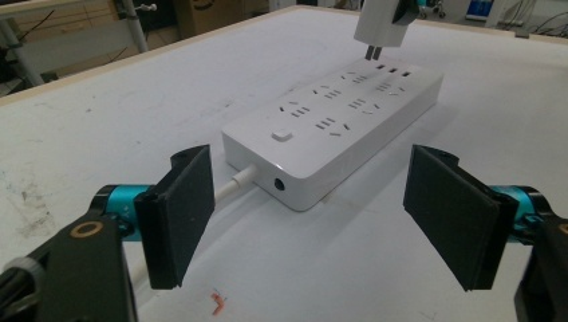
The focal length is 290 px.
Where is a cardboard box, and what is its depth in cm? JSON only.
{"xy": [204, 16], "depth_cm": 239.3}
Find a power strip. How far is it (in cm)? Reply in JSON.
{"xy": [308, 137], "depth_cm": 20.6}
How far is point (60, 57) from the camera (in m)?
1.513
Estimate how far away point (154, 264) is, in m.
0.074
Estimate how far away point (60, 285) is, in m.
0.049
